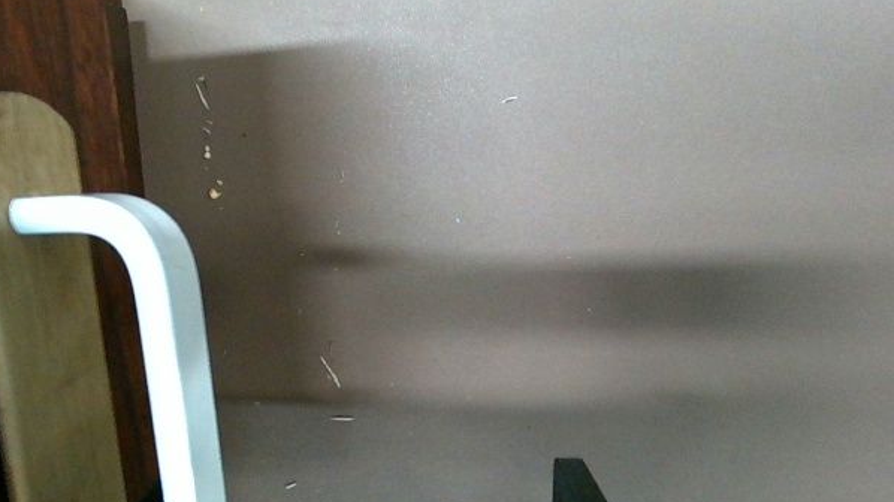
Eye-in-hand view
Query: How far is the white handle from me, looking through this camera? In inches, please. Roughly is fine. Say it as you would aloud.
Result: five inches
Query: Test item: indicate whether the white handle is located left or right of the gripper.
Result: left
